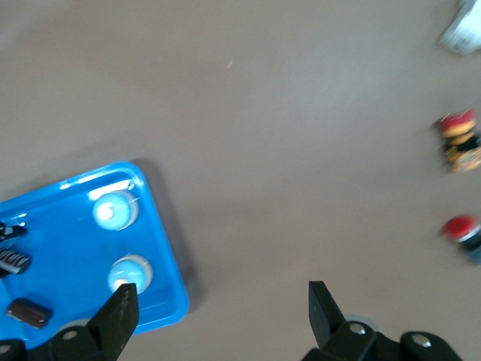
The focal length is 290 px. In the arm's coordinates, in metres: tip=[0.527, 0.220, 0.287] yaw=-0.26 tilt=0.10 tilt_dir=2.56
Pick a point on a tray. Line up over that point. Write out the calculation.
Tray: at (161, 248)
Where the gripper would land: (250, 203)
Error right in the picture ≈ -0.132 m
Error up in the picture ≈ -0.063 m
Picture right, in the arm's axes = (cos(yaw), sin(yaw)) = (cos(-0.26), sin(-0.26)) = (0.966, -0.257)
Picture up, in the arm's axes = (-sin(yaw), cos(yaw)) = (0.257, 0.966)
Move = error right × picture right + error up × picture up = -0.132 × (0.966, -0.257) + (-0.063) × (0.257, 0.966) = (-0.144, -0.027) m
New position = tip + move = (0.527, 0.220) + (-0.144, -0.027) = (0.383, 0.193) m
Length of the move = √((-0.144)² + (-0.027)²) = 0.147 m
Lined up to begin with (within 0.02 m)? 0.147 ≥ 0.02, so no
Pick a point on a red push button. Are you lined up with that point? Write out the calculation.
Red push button: at (460, 229)
Where the gripper would land: (250, 203)
Error right in the picture ≈ 0.301 m
Error up in the picture ≈ -0.034 m
Picture right, in the arm's axes = (cos(yaw), sin(yaw)) = (cos(-0.26), sin(-0.26)) = (0.966, -0.257)
Picture up, in the arm's axes = (-sin(yaw), cos(yaw)) = (0.257, 0.966)
Move = error right × picture right + error up × picture up = 0.301 × (0.966, -0.257) + (-0.034) × (0.257, 0.966) = (0.282, -0.110) m
New position = tip + move = (0.527, 0.220) + (0.282, -0.110) = (0.809, 0.110) m
Length of the move = √(0.282² + (-0.110)²) = 0.303 m
Lined up (within 0.02 m)? 0.303 ≥ 0.02, so no
